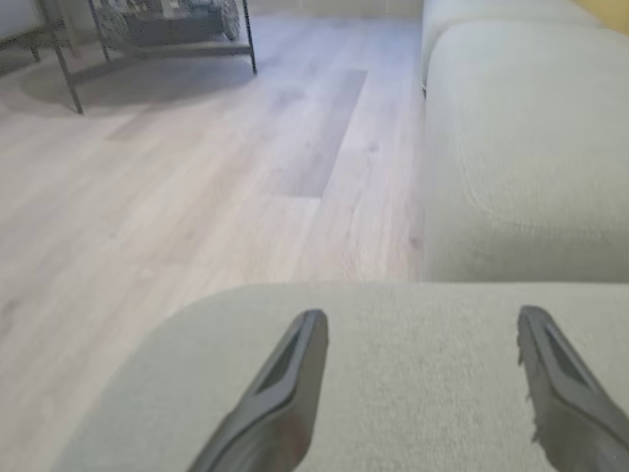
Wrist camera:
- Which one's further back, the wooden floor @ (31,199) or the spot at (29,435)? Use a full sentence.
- Out of the wooden floor @ (31,199) and the spot at (29,435), the one further from the camera is the wooden floor @ (31,199).
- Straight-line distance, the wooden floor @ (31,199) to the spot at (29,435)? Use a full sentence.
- The estimated distance from the spot at (29,435) to the wooden floor @ (31,199) is 720mm.
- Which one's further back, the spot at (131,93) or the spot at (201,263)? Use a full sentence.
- Depth comparison of the spot at (131,93) and the spot at (201,263): the farther is the spot at (131,93).
